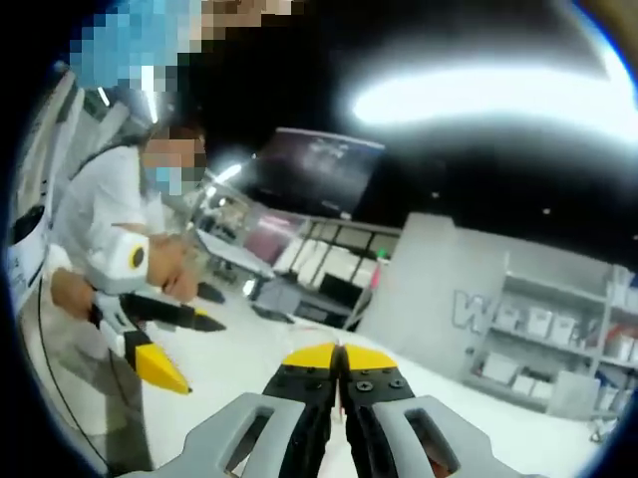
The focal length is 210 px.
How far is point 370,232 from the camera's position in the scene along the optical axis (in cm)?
459.5

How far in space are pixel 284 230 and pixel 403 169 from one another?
248.4 centimetres

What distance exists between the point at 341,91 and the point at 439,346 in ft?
10.696

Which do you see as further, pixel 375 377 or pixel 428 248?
pixel 428 248

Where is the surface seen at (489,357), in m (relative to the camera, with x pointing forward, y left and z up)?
(1.541, -1.662, -1.161)

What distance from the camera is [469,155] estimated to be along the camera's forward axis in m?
1.810

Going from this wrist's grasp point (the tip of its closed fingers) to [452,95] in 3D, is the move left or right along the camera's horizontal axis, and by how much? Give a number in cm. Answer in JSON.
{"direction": "right", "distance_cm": 81.2}

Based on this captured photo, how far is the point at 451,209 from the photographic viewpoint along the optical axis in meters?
2.750

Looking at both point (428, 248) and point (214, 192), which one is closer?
point (428, 248)

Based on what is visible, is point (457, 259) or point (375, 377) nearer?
point (375, 377)

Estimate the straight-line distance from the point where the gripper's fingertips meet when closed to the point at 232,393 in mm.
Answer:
212

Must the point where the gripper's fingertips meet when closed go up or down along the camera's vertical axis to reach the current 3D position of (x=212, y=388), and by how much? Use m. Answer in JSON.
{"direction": "down", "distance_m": 0.124}

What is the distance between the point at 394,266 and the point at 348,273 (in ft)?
4.987

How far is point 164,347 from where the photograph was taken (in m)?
0.199

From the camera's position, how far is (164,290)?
335mm

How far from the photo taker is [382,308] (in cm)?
287.6

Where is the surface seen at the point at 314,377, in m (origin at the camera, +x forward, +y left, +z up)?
(0.073, 0.007, -0.052)

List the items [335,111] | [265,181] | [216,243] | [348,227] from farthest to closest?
[348,227] → [335,111] → [265,181] → [216,243]

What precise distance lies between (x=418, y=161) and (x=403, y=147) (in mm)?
269

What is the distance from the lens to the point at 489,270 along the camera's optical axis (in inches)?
88.54

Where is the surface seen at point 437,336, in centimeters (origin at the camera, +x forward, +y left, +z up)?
(231.7, -134.8, -114.7)

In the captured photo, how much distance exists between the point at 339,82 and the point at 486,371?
11.373 ft

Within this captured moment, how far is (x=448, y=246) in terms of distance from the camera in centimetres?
274.9

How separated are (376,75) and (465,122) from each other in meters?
0.976

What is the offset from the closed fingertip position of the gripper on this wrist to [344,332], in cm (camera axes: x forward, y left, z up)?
(97.4, -5.6, -41.4)

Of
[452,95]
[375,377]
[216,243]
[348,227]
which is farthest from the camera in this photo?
[348,227]

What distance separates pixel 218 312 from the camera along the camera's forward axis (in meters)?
0.454
